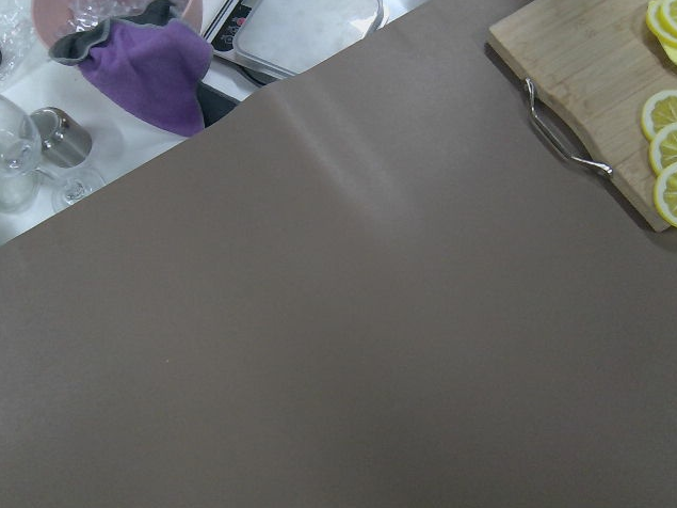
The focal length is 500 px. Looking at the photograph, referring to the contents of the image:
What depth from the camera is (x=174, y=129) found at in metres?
0.60

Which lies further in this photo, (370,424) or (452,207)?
(452,207)

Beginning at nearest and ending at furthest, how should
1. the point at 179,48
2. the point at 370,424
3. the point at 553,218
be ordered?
the point at 370,424 → the point at 553,218 → the point at 179,48

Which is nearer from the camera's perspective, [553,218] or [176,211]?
[553,218]

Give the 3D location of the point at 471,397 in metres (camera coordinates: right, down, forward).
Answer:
(0.106, 0.114, 0.395)

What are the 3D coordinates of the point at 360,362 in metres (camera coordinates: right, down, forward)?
(0.019, 0.090, 0.411)

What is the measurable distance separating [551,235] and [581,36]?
190 millimetres

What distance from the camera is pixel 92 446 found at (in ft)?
1.36

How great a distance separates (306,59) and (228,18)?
4.98 inches

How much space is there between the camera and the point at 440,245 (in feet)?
1.42

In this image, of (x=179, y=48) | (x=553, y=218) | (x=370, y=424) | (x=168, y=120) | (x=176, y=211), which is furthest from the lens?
(x=168, y=120)

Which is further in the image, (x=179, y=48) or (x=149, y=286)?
(x=179, y=48)

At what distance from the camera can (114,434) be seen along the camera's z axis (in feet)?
1.36

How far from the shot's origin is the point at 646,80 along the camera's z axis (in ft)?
1.43

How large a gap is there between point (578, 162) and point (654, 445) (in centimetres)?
23.6

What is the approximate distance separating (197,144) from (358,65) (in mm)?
175

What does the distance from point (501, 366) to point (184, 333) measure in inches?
10.56

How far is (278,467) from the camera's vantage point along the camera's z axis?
39.5 cm

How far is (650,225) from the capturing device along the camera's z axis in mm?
415

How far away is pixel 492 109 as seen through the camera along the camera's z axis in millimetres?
462

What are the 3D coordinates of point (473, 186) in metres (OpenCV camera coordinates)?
(0.121, -0.061, 0.443)

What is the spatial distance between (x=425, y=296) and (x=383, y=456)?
133mm

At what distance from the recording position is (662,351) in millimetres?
390
